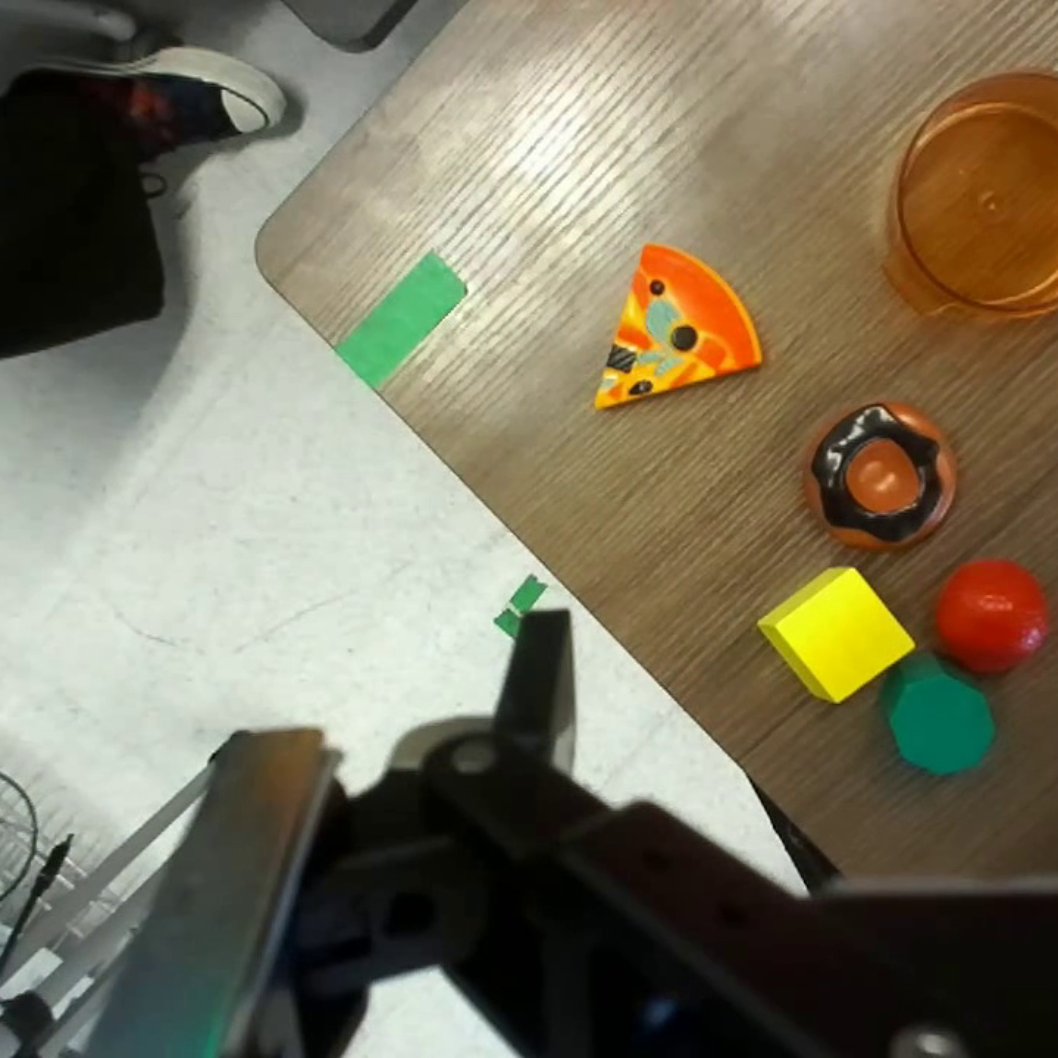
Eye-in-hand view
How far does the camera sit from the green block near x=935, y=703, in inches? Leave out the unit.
16.3

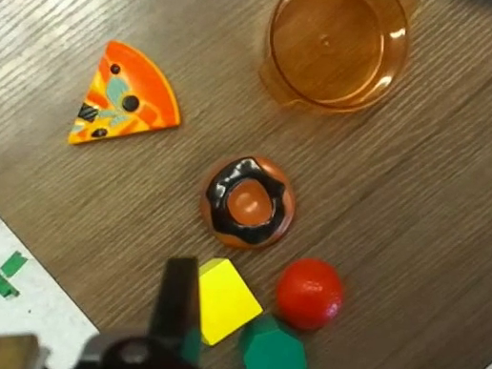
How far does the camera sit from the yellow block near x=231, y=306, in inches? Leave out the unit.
17.0

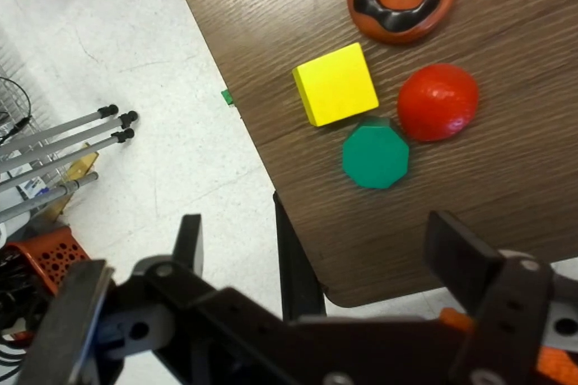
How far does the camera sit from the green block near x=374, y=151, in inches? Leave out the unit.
9.5

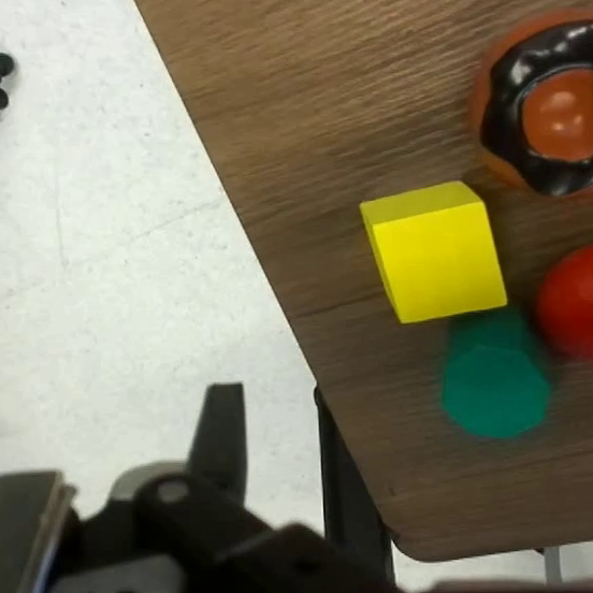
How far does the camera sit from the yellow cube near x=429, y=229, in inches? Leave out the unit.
10.5

